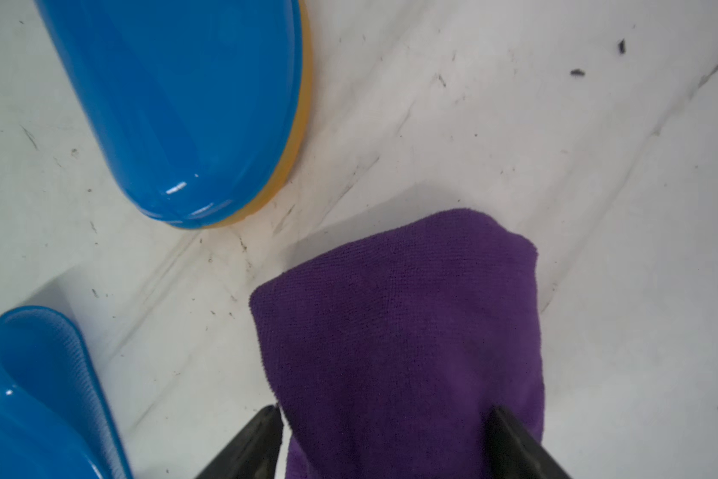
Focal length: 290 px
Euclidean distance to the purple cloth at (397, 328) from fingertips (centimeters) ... 3.1
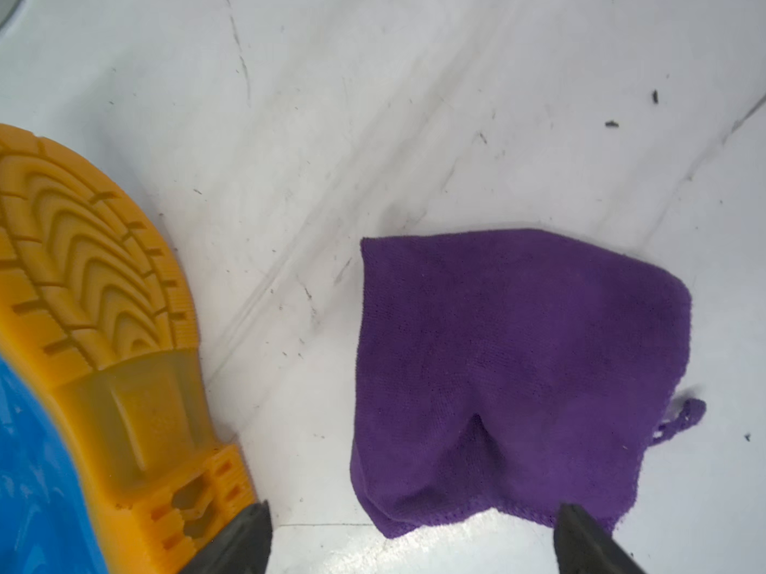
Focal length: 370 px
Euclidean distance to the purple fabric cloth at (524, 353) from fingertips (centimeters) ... 7.6
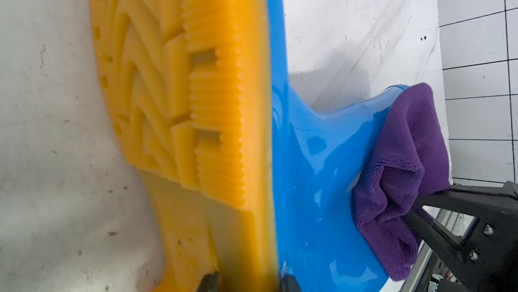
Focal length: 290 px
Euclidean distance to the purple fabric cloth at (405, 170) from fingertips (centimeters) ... 16.0
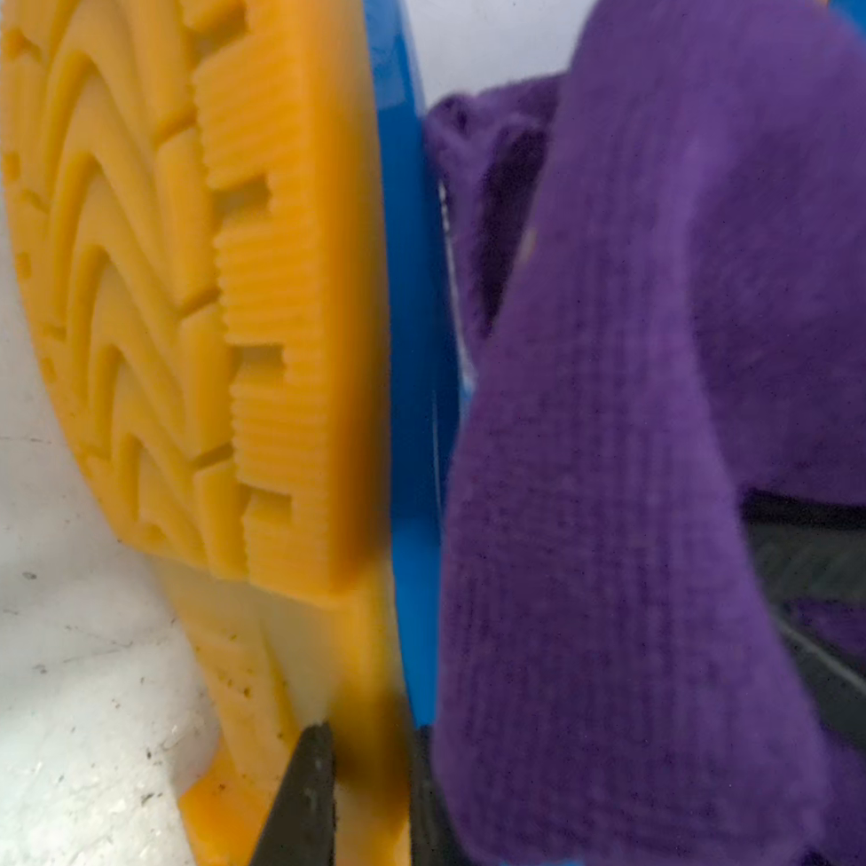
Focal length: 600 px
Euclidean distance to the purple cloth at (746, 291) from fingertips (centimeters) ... 8.1
